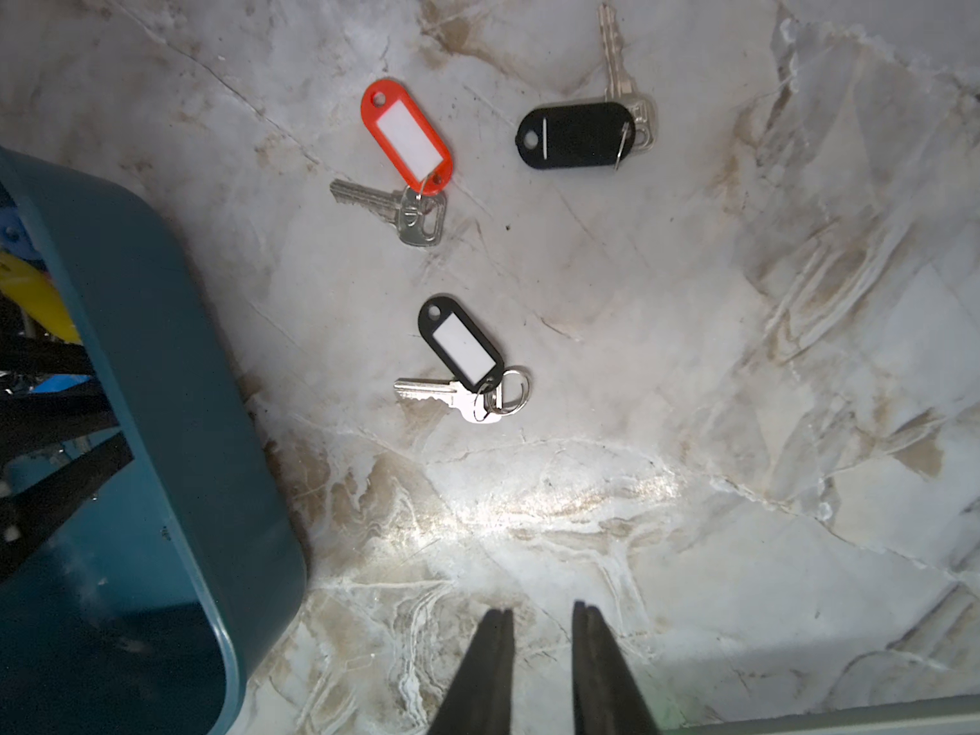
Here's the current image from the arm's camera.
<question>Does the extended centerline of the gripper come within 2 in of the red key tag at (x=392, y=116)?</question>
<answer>nope</answer>
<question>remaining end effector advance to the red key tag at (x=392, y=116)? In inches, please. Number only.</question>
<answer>5.8</answer>
